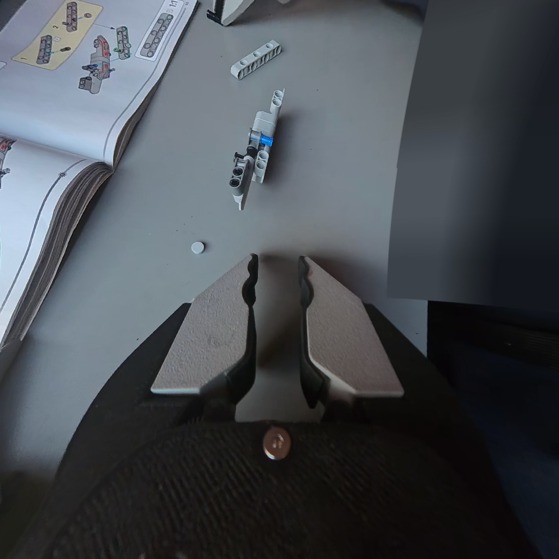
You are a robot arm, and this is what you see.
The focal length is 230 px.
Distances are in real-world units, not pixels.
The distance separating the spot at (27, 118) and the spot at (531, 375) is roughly 362 mm.
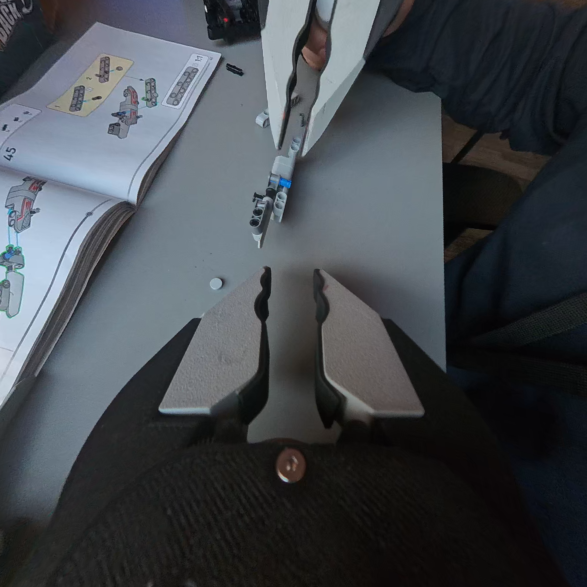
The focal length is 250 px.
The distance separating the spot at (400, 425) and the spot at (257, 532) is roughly 39 mm.
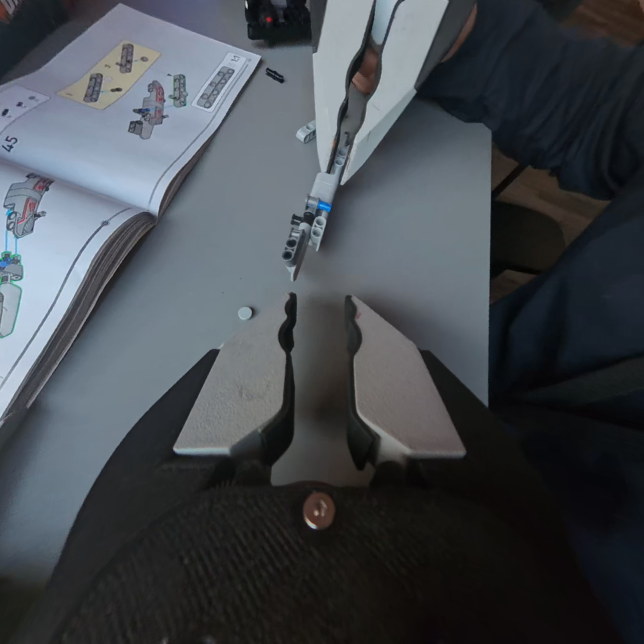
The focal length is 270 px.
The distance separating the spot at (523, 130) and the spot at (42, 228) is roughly 393 mm.
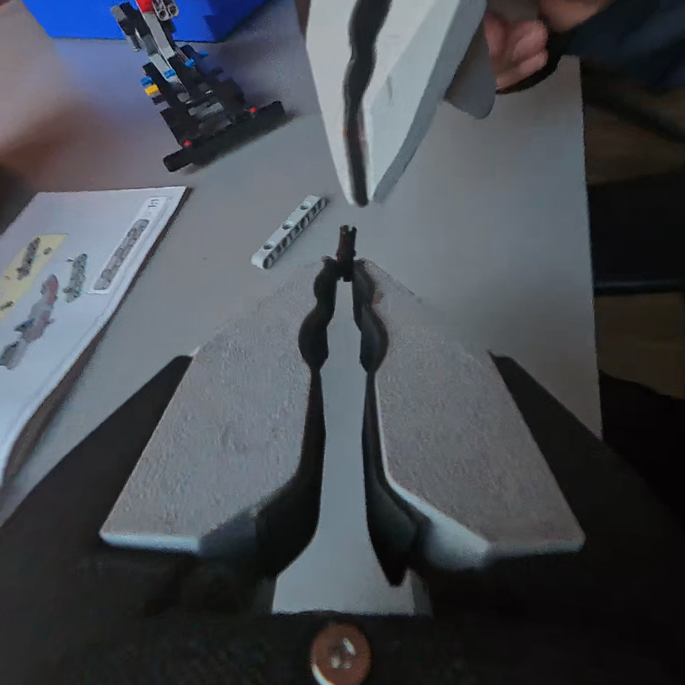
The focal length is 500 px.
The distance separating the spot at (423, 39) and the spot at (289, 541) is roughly 128 mm.
